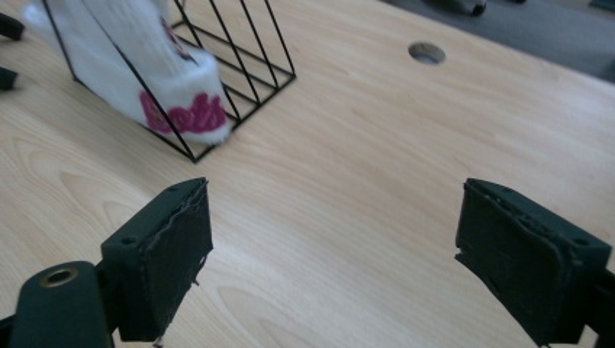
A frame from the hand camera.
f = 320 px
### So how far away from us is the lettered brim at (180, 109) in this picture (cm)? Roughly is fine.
About 27 centimetres.

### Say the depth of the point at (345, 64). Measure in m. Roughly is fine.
It's roughly 0.39 metres from the lens.

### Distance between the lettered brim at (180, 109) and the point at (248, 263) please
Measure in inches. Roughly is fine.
6 inches

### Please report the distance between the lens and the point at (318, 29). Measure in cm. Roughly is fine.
It's 43 centimetres away.

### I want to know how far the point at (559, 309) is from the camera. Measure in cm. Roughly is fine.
The depth is 6 centimetres.

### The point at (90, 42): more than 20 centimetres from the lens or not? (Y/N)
Y

